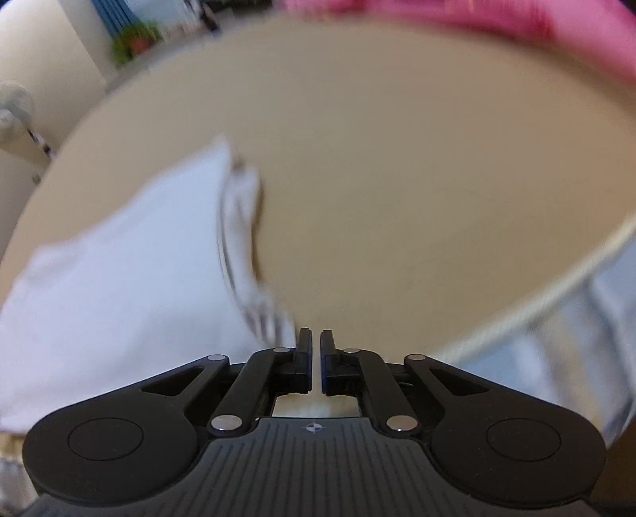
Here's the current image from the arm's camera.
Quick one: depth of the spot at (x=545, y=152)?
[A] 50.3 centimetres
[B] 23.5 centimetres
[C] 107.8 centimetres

B

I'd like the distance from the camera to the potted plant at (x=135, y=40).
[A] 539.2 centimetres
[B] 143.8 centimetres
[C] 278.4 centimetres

B

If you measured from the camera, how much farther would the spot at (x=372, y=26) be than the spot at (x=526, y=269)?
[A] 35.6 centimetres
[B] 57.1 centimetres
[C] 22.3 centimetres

A

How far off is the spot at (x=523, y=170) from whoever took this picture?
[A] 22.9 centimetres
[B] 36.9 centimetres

A

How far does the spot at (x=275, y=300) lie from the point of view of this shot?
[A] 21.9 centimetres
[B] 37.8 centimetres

A

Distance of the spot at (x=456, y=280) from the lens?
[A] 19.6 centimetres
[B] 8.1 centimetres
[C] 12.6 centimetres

A

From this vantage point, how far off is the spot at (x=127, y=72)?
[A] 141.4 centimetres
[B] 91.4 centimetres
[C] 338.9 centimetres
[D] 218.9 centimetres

A

